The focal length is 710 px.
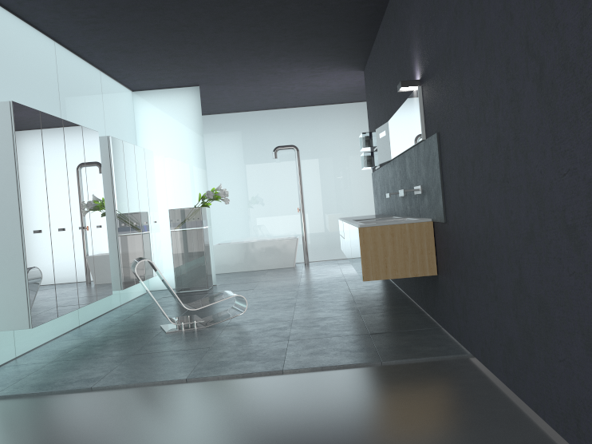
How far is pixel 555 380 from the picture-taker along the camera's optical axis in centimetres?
360

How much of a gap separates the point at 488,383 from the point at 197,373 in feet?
7.94

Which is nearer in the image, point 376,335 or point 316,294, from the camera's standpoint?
point 376,335

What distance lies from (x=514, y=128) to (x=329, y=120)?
43.8 ft

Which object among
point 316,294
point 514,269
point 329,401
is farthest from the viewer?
point 316,294

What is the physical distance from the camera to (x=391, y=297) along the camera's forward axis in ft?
31.2

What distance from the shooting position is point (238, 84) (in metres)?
13.6

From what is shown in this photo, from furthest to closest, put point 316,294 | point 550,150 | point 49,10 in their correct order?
point 316,294 > point 49,10 > point 550,150

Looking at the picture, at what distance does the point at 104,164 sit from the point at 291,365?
546cm

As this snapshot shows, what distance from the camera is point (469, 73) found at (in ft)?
16.0

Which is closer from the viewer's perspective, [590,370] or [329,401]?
[590,370]

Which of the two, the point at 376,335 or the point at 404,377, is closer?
the point at 404,377

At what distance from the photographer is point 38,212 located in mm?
7377

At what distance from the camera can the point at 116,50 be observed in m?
10.2

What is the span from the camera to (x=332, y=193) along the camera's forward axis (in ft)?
56.4

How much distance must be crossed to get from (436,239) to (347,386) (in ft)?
7.25

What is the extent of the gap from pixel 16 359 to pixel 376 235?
12.8 feet

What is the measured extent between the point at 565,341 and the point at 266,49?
27.3 feet

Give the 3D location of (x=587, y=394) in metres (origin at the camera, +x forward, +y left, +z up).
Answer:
(3.17, -1.32, -0.78)

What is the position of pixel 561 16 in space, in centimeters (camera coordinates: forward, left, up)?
(307, -117, 91)

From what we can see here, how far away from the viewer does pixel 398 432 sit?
399 cm

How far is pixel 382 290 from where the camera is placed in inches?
409

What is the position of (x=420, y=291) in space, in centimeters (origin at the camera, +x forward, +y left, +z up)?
(831, -147, -82)
